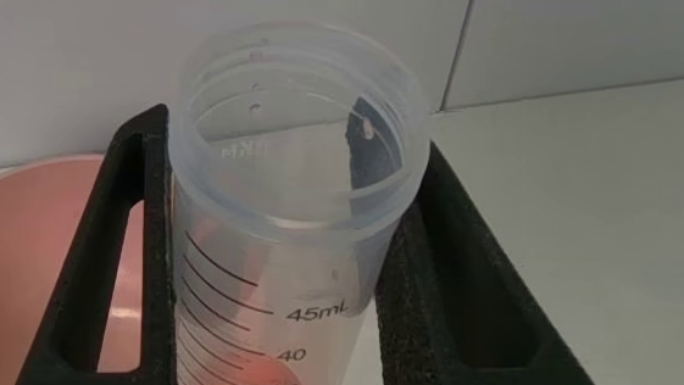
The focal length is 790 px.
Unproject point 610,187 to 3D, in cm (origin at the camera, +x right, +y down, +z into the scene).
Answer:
(14.4, -0.4, 46.6)

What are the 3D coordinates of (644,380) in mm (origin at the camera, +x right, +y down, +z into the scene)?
(136, 86, 396)

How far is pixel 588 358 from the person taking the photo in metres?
0.400

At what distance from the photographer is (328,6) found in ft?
1.306

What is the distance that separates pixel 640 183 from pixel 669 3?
0.329 feet

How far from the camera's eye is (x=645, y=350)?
0.406m

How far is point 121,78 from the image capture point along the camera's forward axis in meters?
0.397

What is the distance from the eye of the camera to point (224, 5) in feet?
1.239

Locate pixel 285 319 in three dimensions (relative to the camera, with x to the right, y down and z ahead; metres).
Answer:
(-0.008, 0.017, 0.106)

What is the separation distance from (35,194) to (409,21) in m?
0.211

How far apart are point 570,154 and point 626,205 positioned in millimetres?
42

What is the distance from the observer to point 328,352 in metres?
0.116

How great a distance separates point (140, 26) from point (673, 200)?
11.87 inches

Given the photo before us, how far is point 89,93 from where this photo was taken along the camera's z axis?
399 millimetres

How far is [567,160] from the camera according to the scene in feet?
1.559

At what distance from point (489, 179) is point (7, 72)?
0.268 m

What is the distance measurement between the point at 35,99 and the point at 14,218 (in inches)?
3.14

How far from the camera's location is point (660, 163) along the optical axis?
479mm
